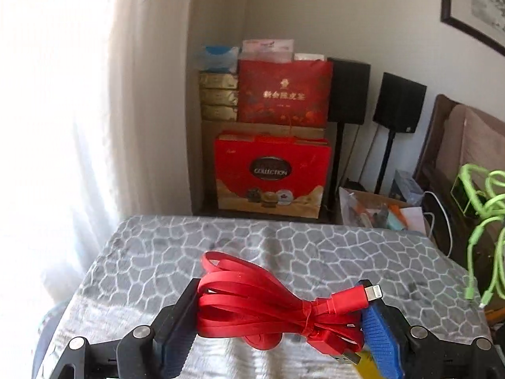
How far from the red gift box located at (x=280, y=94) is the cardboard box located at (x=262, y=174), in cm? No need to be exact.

25 centimetres or so.

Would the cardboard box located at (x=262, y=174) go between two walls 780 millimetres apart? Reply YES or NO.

YES

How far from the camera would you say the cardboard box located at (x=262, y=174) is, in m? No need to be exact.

Roughly 0.69 metres.

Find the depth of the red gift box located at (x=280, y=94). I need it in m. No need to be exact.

Looks like 0.65 metres.

